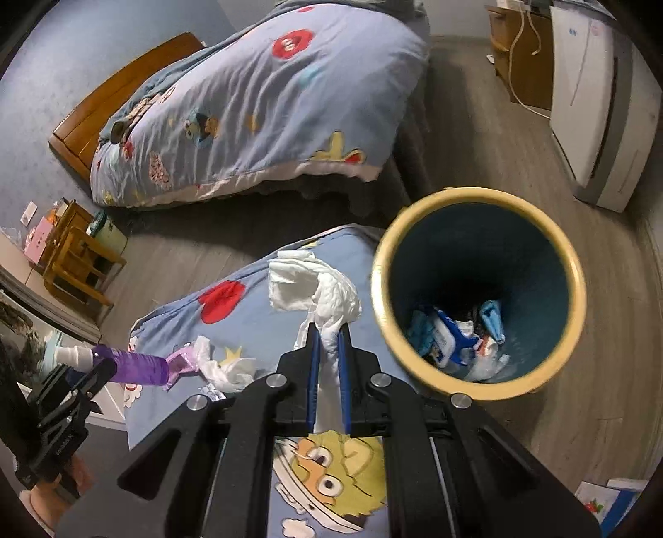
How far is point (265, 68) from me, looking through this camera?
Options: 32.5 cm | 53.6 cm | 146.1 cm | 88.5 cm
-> 32.5 cm
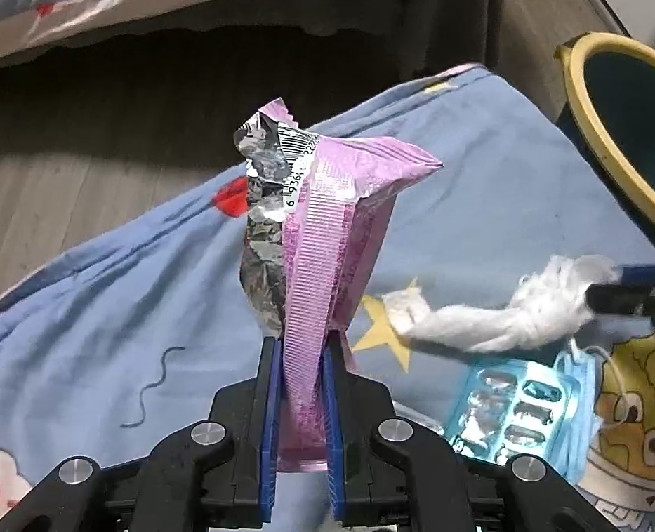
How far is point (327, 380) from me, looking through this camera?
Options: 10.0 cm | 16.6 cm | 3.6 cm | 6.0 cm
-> 10.0 cm
